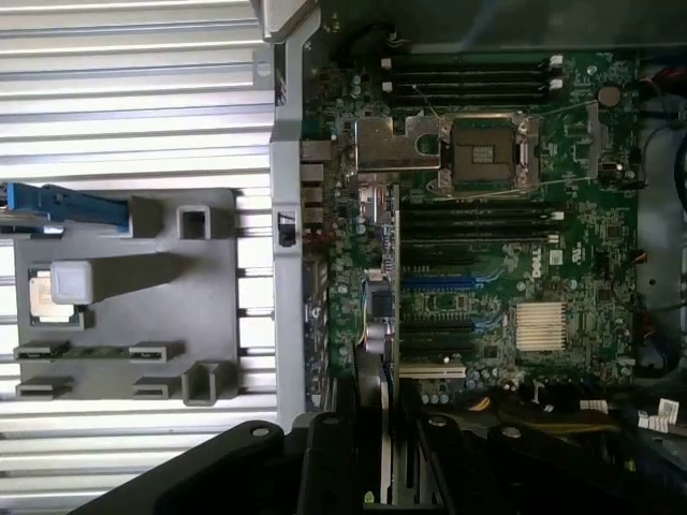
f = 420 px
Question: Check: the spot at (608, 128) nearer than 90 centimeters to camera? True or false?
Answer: True

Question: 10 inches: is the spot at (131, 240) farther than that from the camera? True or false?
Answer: True

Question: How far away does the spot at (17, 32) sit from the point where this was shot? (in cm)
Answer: About 40.8 centimeters

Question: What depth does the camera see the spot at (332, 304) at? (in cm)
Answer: About 39.5 centimeters

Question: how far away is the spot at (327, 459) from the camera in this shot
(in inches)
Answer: About 3.5 inches

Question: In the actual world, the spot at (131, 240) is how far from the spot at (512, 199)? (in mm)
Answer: About 362 millimeters

